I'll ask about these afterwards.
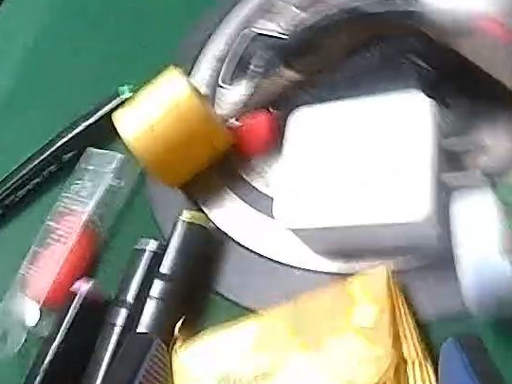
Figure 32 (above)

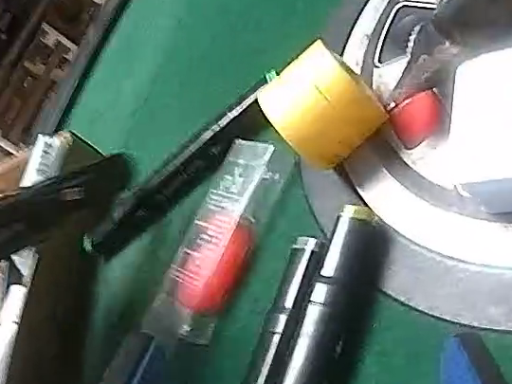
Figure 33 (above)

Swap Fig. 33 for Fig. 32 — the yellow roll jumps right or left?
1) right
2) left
2
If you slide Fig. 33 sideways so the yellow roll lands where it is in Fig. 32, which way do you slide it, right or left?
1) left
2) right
1
